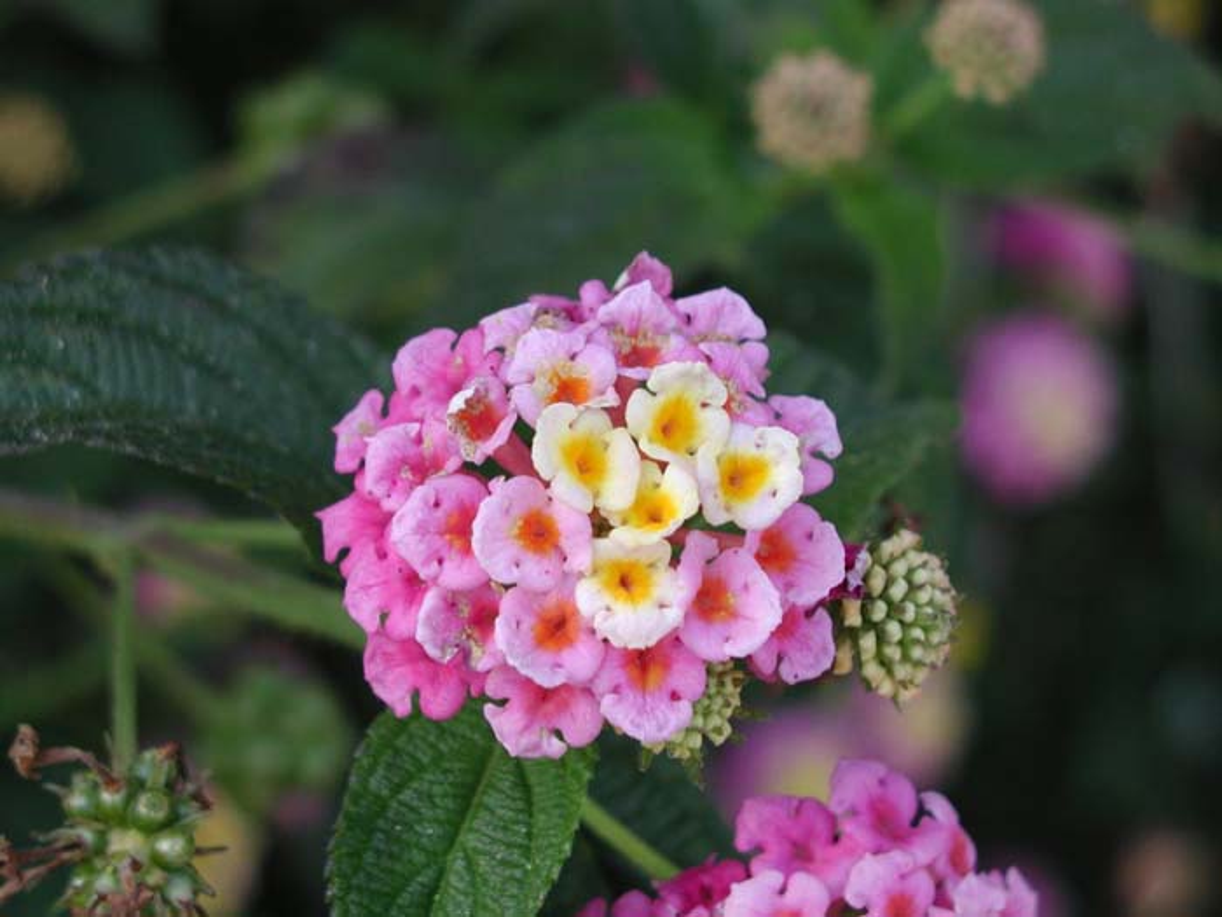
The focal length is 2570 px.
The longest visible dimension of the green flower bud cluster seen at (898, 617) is 1.2 cm.
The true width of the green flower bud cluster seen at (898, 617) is 0.8 cm.
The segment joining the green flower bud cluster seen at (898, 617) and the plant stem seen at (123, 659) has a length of 6.1 cm.
